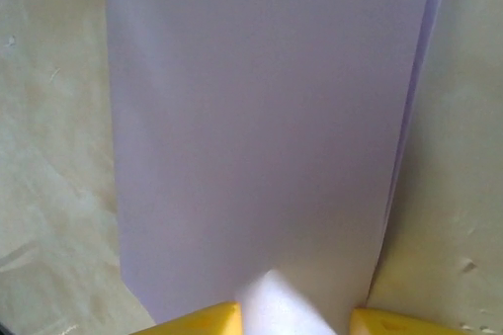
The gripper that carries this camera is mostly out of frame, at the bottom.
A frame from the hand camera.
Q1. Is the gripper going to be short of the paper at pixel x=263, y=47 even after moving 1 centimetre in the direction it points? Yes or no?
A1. Yes

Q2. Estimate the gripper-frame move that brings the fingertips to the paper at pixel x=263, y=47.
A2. Left 0.3 inches / up 2.4 inches / forward 0.9 inches

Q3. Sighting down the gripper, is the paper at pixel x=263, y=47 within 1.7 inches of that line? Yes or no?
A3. No

